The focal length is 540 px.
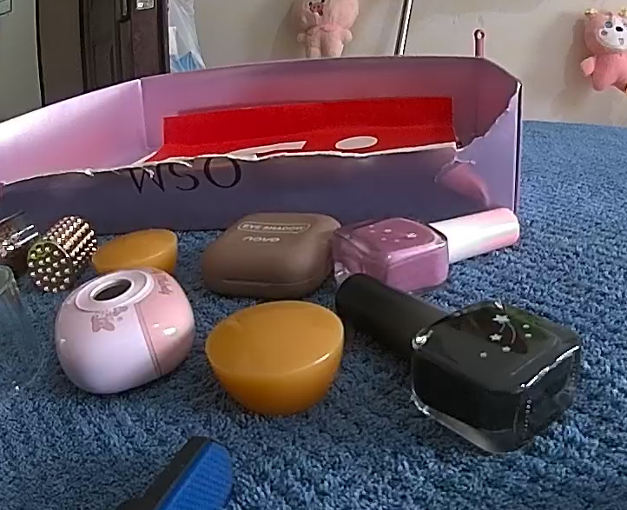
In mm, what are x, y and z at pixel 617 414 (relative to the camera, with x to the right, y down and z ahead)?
(75, 40, 113)

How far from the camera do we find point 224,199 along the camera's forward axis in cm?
25.2

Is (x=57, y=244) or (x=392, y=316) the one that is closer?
(x=392, y=316)

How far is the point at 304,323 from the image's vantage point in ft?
0.47

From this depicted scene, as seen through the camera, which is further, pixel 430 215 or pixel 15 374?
pixel 430 215

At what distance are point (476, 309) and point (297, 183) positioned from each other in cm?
12.5

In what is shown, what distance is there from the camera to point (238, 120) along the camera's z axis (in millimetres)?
449

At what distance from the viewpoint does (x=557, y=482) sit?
98 millimetres

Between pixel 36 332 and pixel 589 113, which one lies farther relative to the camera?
pixel 589 113

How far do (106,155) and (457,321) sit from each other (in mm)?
378

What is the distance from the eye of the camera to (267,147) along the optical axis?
427 mm

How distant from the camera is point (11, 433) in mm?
136

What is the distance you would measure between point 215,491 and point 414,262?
107mm

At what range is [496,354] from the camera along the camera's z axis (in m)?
0.12

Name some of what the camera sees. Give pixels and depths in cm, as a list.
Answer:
- black polish bottle (495, 374): 11.0 cm
- orange half-sphere (274, 357): 13.3 cm
- brown compact (272, 255): 19.0 cm
- pink polish bottle (393, 253): 18.0 cm

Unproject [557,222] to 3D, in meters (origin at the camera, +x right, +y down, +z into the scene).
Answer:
(0.116, -0.017, 0.236)

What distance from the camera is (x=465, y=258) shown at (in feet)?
0.67

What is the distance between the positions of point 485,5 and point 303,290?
4.335 ft
